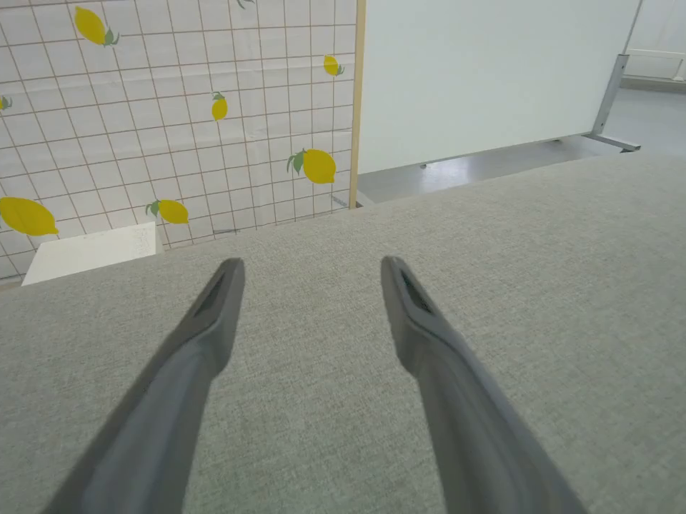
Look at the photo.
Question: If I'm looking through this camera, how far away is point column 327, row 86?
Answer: 68.8 centimeters

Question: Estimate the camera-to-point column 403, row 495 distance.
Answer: 12.1 centimeters

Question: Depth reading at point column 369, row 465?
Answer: 12.8 centimeters

